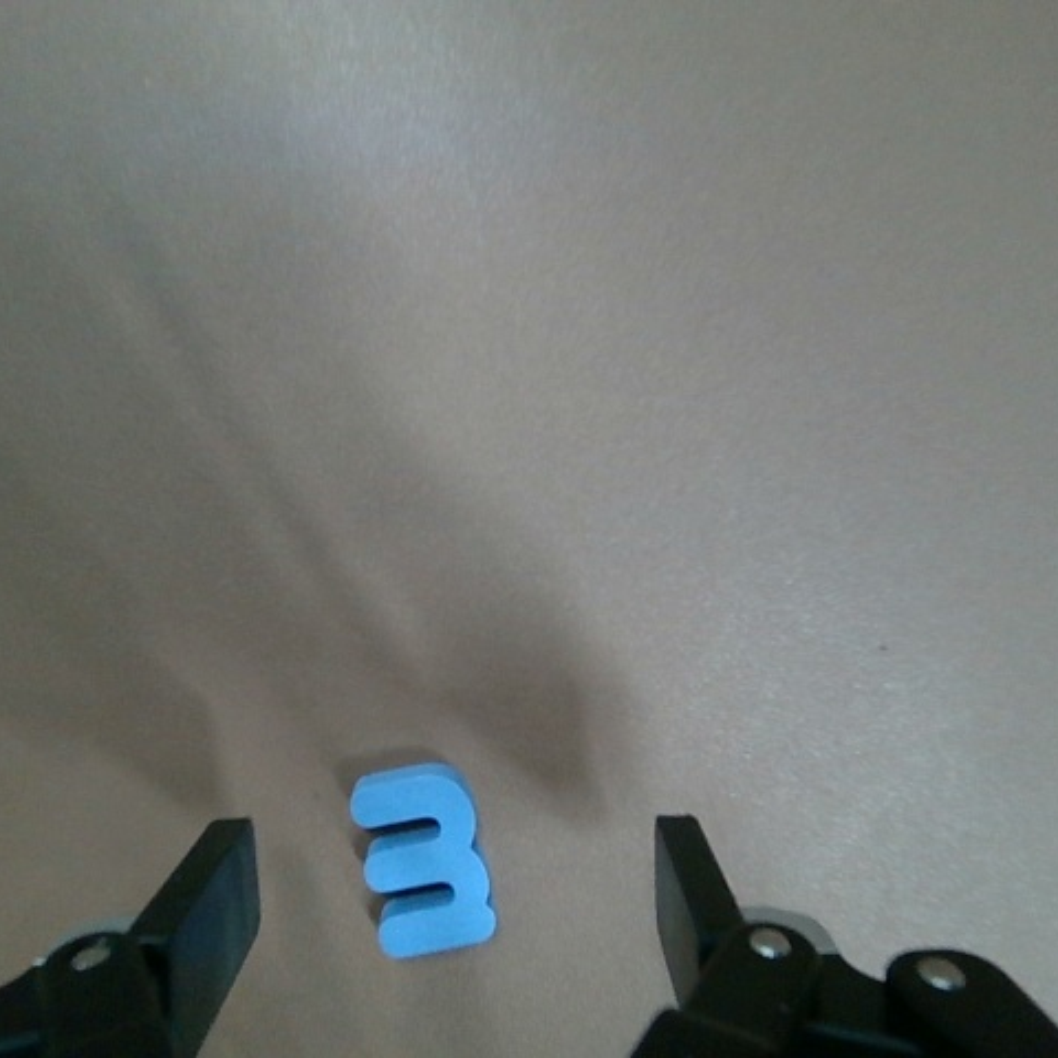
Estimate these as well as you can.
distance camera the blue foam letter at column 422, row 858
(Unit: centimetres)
Looks like 17.1cm.

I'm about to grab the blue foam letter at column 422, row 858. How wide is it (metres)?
About 0.024m across.

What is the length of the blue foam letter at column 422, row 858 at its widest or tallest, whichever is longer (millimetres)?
It comes to about 38mm.

